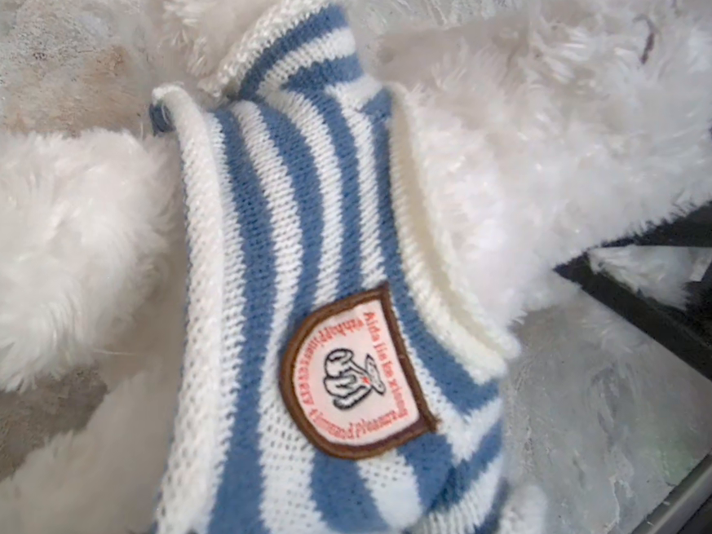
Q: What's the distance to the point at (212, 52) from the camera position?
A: Depth: 6.6 in.
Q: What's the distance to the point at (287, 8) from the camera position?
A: Depth: 6.4 in.
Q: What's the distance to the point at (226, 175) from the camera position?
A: Depth: 4.6 in.
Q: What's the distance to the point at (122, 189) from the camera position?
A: Depth: 4.8 in.
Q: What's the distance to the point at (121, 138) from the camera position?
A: Depth: 5.0 in.
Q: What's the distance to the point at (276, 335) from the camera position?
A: Depth: 4.5 in.
